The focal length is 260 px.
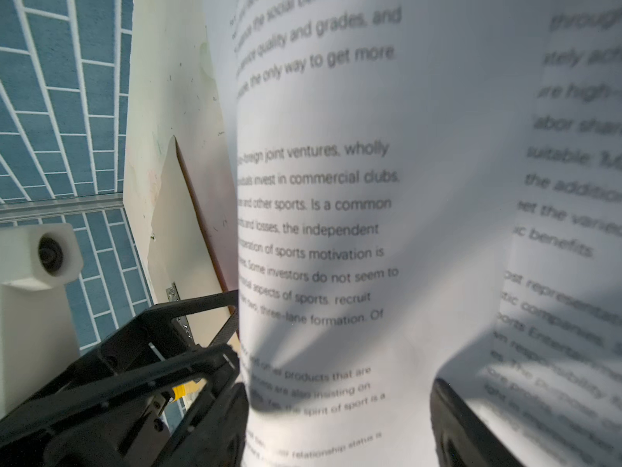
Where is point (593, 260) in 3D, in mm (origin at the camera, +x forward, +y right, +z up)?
(55, 67, -6)

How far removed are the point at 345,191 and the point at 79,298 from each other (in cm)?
91.2

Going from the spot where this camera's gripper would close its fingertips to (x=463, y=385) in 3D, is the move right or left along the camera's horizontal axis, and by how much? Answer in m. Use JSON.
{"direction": "right", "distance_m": 0.043}

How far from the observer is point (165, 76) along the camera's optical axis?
0.276 metres

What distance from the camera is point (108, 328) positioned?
2.431 feet

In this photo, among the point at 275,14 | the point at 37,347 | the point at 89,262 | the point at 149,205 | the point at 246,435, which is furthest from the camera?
the point at 89,262

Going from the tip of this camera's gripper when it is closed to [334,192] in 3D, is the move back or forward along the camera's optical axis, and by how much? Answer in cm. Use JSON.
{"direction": "back", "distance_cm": 2.9}

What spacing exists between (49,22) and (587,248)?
51.2cm

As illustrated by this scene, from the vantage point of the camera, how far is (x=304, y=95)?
0.061m

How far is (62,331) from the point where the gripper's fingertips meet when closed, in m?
0.135

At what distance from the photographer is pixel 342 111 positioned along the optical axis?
59mm

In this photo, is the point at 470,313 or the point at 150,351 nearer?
the point at 470,313

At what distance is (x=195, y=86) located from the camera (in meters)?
0.224

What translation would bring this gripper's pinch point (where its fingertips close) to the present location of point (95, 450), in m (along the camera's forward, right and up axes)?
(0.000, -0.080, -0.014)

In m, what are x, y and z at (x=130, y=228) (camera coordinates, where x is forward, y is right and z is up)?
(0.828, -0.529, 0.011)

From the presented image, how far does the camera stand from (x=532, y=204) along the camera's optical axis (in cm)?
6.2

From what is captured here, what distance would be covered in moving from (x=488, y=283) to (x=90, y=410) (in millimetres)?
126

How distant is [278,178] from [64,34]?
458 millimetres

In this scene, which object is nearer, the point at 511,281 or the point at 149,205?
the point at 511,281

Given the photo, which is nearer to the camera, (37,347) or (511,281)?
(511,281)

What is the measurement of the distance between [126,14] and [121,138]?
0.289 meters

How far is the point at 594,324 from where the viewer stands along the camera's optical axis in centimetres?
5.7

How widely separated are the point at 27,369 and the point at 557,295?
0.626 ft

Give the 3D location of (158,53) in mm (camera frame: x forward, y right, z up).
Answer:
(281, -149, 166)

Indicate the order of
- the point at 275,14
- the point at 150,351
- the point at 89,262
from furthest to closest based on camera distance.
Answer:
1. the point at 89,262
2. the point at 150,351
3. the point at 275,14

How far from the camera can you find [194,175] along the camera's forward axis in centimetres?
26.9

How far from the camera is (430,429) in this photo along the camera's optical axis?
89 mm
